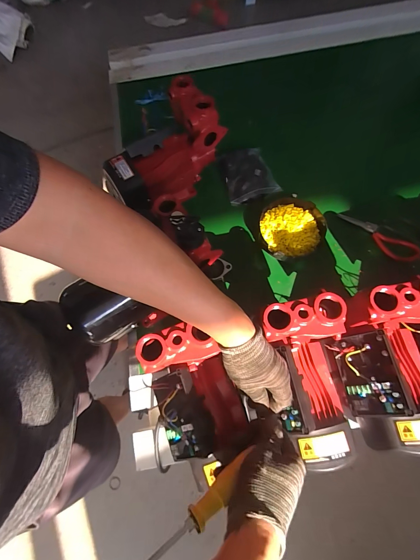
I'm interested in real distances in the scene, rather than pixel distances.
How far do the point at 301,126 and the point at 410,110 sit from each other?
0.31m

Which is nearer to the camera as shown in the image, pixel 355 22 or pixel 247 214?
pixel 247 214

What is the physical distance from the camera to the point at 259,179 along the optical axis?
61.9 centimetres

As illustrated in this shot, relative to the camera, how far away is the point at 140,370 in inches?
21.02

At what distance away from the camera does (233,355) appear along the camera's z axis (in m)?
0.33

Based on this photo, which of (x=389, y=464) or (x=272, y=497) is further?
(x=389, y=464)

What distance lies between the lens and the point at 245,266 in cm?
60.3

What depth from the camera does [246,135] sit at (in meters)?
0.95

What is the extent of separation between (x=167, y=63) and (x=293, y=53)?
371 mm

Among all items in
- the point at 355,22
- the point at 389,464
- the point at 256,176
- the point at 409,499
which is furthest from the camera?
the point at 389,464

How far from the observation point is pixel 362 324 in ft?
1.36

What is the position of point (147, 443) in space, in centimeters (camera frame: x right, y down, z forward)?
(-11.8, 30.7, 49.1)

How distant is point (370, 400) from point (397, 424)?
42 mm

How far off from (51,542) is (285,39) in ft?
6.34

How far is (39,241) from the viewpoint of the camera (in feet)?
0.77

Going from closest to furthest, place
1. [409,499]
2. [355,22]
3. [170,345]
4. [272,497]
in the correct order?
[272,497], [170,345], [355,22], [409,499]

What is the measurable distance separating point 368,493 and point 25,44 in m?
3.21

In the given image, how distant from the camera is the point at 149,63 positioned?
0.81m

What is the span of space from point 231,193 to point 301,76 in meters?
0.51

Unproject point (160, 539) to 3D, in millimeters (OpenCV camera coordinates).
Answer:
(-187, 989, 998)

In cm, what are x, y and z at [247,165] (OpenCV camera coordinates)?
(8.9, -27.2, 62.5)

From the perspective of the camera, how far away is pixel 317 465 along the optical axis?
0.37 metres

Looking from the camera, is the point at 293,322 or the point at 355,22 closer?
the point at 293,322
